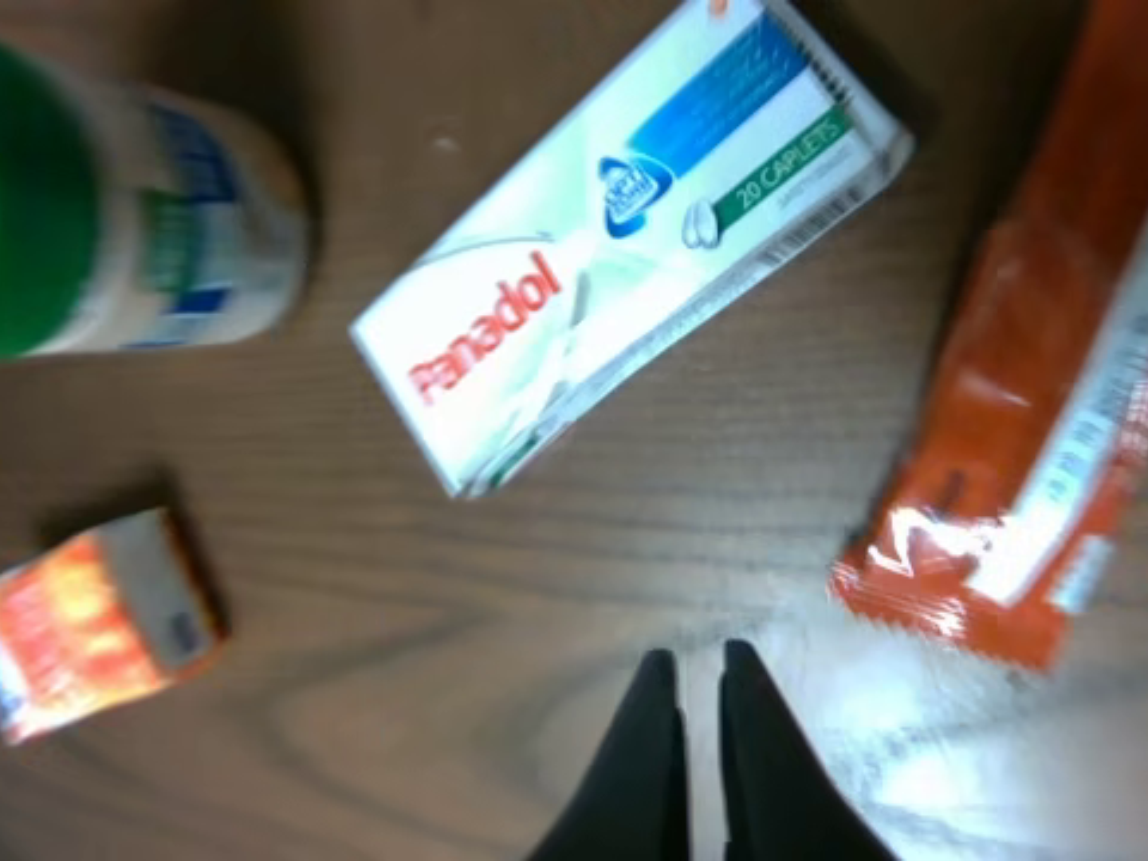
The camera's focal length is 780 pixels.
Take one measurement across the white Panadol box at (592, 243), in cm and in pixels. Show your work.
Actual size ≈ 12.5 cm
Endpoints: (393, 398), (833, 57)
Size in pixels = √((833 - 393)² + (398 - 57)²) = 557 px
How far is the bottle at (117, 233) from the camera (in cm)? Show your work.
Actual size ≈ 5.9 cm
Endpoints: (117, 84), (117, 350)
Size in pixels = 350 - 84 = 266 px
Depth = focal length × actual size / size in pixels = 780 × 5.9 / 266 = 17.3 cm
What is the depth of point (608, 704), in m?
0.21
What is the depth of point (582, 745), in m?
0.22
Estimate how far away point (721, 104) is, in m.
0.15
